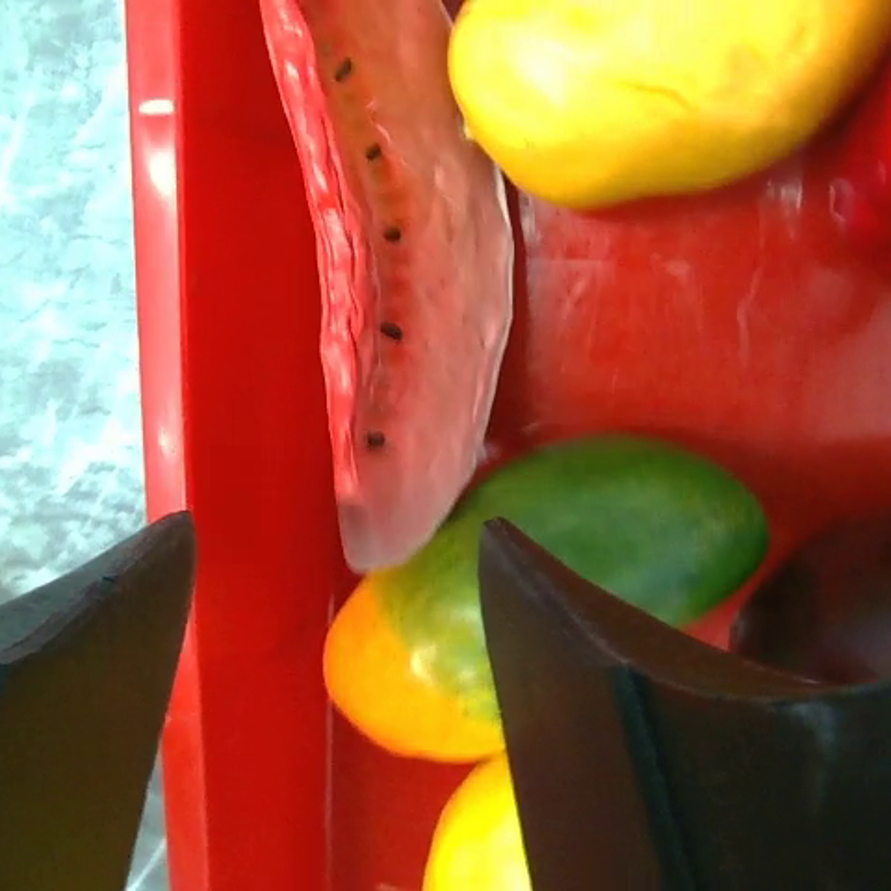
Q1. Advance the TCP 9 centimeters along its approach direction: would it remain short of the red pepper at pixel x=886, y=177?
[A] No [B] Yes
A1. [A]

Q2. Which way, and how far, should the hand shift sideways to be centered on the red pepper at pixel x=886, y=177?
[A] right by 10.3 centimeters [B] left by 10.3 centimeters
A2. [A]

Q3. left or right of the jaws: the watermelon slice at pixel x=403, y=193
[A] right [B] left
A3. [A]

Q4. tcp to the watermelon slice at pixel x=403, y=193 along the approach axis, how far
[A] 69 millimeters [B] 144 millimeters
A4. [A]

